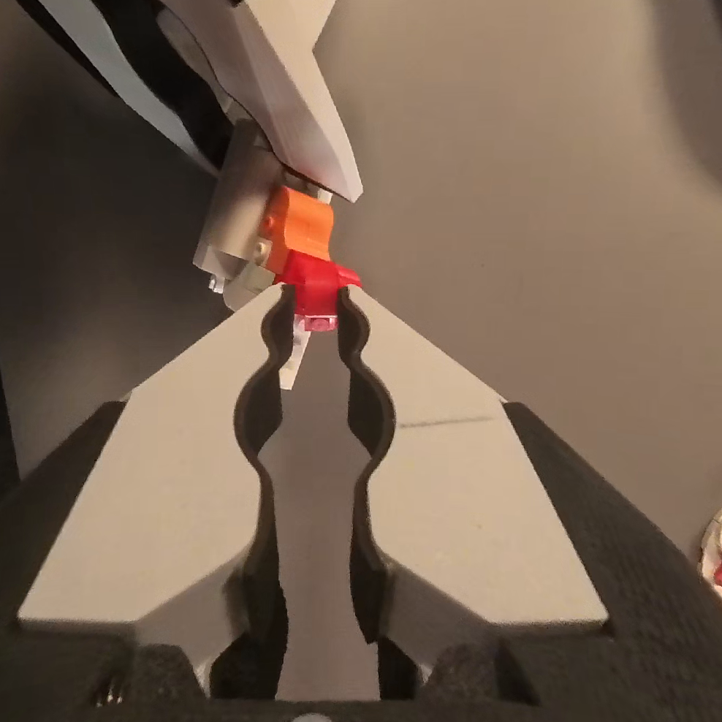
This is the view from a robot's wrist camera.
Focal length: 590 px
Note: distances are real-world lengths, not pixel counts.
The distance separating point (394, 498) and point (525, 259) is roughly 148 millimeters.
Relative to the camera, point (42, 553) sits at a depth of 70 millimeters.
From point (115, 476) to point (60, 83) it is 189 millimeters.
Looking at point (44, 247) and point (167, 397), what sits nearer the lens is point (167, 397).
